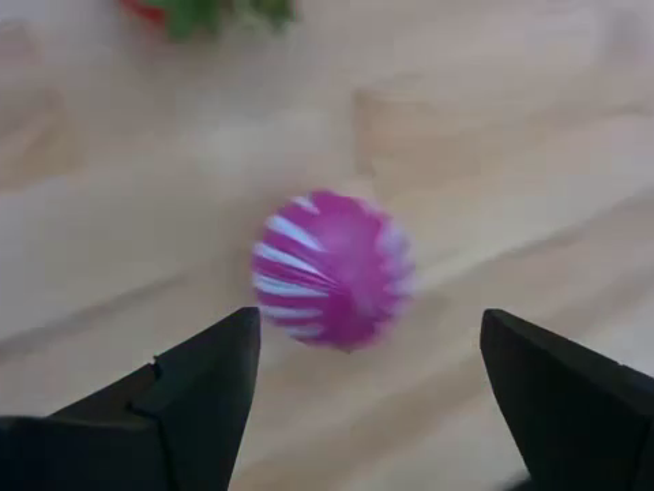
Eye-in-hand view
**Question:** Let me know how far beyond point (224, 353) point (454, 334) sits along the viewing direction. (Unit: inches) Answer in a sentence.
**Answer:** The front-to-back separation from point (224, 353) back to point (454, 334) is 6.2 inches.

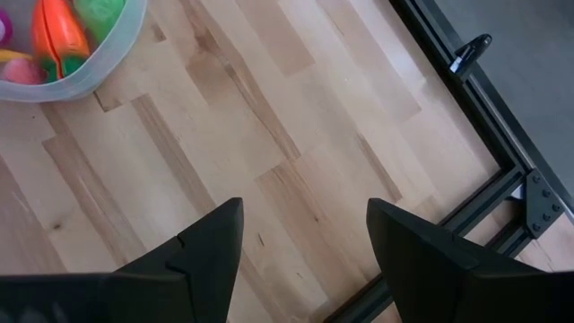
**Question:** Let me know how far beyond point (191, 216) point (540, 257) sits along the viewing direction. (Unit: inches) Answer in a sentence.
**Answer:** The front-to-back separation from point (191, 216) back to point (540, 257) is 2.6 inches.

